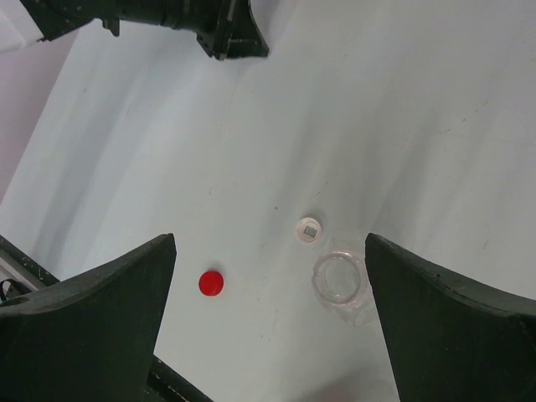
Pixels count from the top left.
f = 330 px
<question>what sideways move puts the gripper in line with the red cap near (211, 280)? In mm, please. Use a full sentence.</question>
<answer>The TCP must translate sideways to align with the red cap near (211, 280), by 77 mm left.</answer>
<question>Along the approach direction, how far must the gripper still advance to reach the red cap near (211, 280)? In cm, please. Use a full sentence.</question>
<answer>The along-axis distance from the fingertips to the red cap near (211, 280) works out to 10.9 cm.</answer>
